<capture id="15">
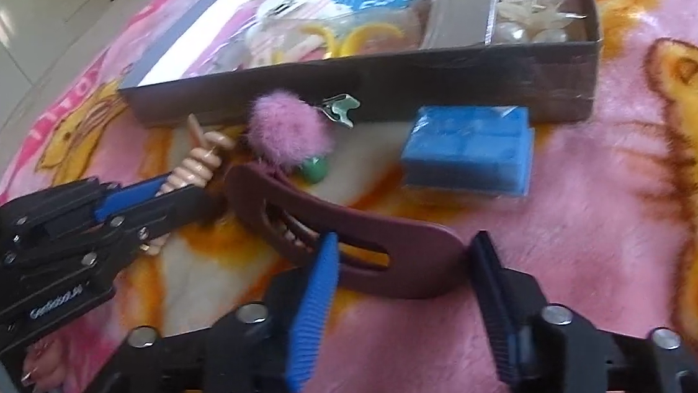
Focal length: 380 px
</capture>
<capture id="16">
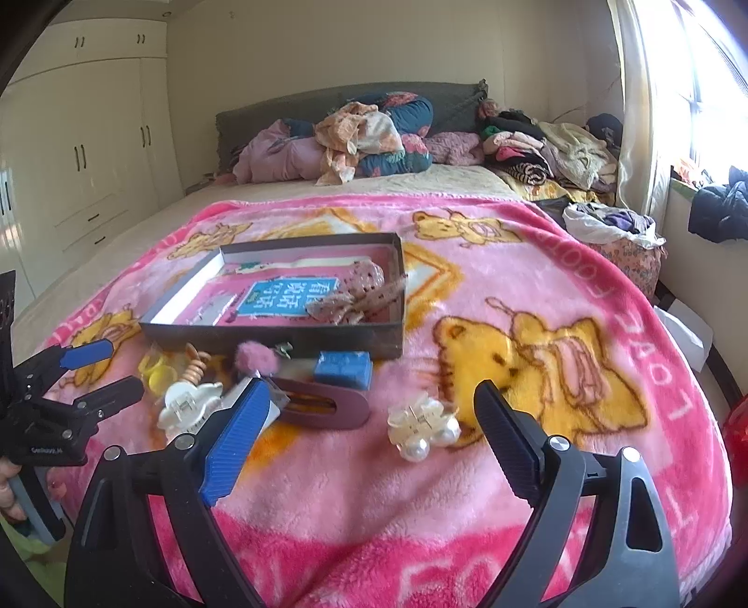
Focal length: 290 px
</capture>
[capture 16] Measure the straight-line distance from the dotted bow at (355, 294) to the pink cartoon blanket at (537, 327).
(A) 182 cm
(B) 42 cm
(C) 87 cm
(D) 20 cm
D
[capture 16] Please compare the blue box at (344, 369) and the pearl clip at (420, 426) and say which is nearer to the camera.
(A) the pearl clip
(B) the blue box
A
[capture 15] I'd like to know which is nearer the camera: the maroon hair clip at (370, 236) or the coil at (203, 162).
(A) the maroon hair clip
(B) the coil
A
